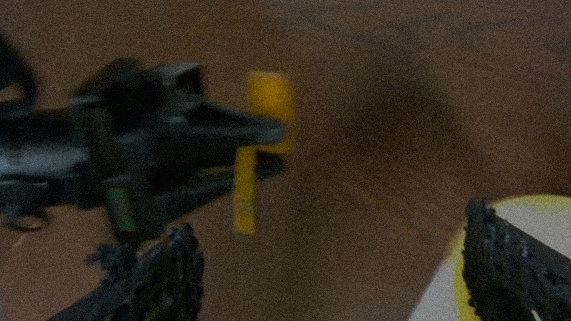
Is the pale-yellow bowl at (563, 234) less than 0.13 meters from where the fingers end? no
